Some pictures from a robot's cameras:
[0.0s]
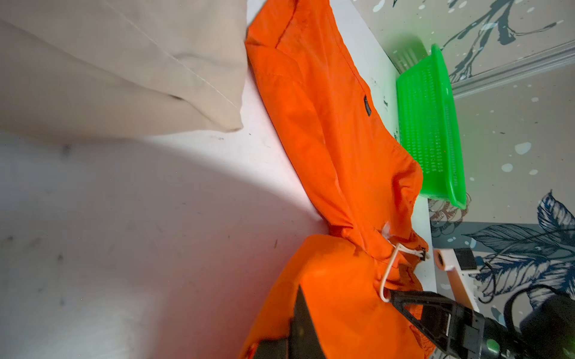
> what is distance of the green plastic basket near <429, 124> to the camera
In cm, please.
46.3 centimetres.
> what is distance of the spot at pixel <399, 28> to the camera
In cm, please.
51.0 centimetres.
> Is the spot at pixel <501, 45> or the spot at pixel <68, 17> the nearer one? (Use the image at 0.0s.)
The spot at pixel <68, 17>.
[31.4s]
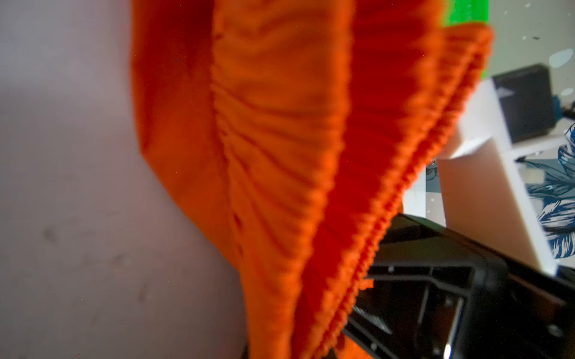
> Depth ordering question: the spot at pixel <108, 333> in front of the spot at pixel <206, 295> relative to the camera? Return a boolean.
True
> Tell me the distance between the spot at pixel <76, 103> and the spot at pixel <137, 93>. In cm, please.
1.4 centimetres.
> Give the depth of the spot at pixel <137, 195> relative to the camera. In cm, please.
6.5 centimetres.
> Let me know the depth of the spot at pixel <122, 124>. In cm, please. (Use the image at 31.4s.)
6.0 centimetres.
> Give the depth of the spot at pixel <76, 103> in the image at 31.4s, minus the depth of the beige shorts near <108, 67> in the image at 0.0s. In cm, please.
-4.0 centimetres.
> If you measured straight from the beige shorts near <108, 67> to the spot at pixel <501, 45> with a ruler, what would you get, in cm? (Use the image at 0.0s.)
86.4 centimetres.
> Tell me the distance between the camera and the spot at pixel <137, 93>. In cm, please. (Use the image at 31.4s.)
6.2 centimetres.
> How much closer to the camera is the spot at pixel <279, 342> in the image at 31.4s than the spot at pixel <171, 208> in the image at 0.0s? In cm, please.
7.4 centimetres.
